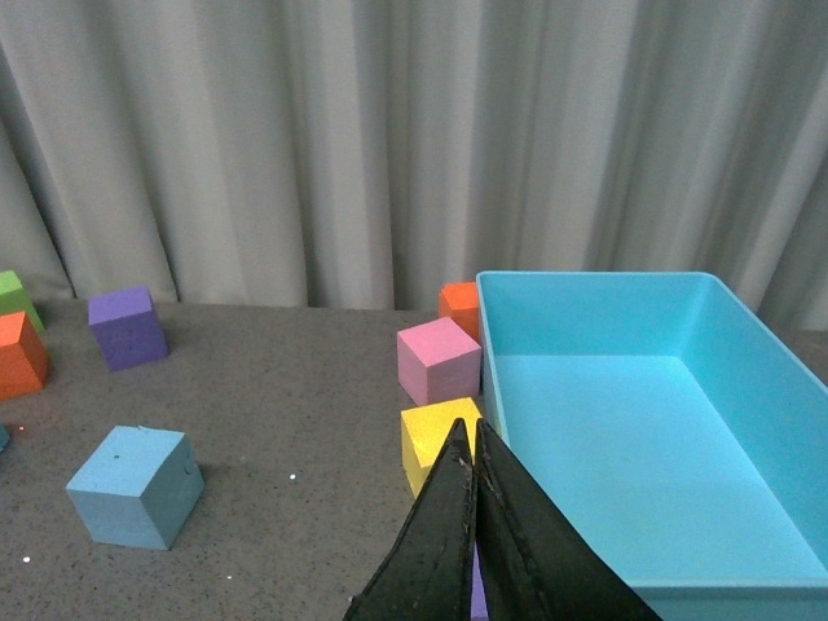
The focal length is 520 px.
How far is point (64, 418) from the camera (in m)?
0.483
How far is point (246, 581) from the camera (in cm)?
34.9
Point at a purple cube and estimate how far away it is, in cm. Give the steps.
Location: (124, 324)
Edge pixels: (114, 292), (137, 363)
Apparent size = √((137 - 114)² + (363 - 292)²) = 75 px
True size ≈ 8.0 cm
Depth = focal length · true size / apparent size = 520 · 8.0 / 75 = 55.5 cm
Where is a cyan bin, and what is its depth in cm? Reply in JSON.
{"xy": [660, 413], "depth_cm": 48.2}
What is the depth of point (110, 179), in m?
0.558
